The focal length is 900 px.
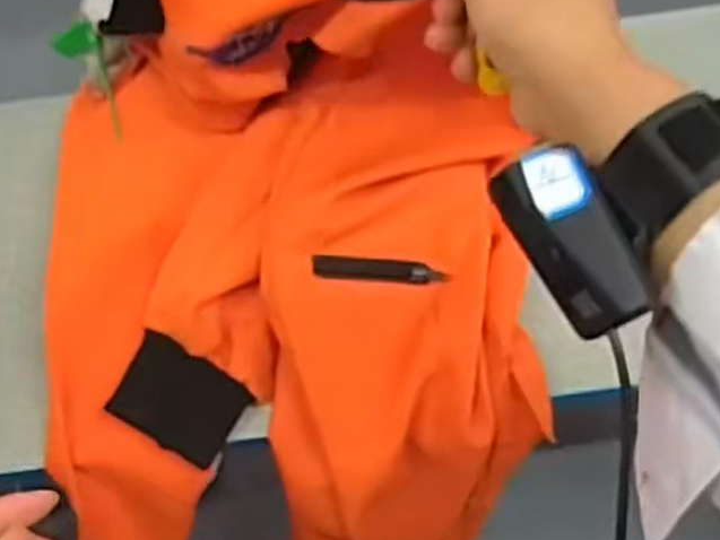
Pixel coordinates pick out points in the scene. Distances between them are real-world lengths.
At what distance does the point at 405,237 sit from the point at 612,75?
228mm

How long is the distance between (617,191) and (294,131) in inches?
10.43

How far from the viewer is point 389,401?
0.55 m

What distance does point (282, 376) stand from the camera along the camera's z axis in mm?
569

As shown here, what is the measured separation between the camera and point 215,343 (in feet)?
1.80

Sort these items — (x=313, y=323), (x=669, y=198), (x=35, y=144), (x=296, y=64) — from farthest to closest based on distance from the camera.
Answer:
(x=35, y=144) → (x=296, y=64) → (x=313, y=323) → (x=669, y=198)

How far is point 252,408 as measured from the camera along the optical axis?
56.7 cm

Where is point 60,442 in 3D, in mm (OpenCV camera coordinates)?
(-189, 109, 545)

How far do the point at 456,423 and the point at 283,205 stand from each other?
0.568 feet

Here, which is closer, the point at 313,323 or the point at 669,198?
the point at 669,198

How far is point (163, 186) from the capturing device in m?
0.58

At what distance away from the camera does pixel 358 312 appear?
21.67 inches

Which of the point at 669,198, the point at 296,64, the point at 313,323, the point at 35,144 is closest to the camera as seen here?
the point at 669,198

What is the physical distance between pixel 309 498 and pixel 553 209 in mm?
303

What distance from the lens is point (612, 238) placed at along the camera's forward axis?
13.63 inches

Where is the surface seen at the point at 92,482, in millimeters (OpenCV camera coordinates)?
(-172, 137, 555)

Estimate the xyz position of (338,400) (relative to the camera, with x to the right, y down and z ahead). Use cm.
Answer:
(-1.4, 8.0, 54.5)

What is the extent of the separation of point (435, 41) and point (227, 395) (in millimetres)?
248

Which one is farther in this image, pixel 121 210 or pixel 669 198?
pixel 121 210

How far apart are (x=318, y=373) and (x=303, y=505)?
10.0 cm

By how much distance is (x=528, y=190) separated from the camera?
1.137 feet

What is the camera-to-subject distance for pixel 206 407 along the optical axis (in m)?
0.55

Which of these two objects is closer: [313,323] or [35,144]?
[313,323]
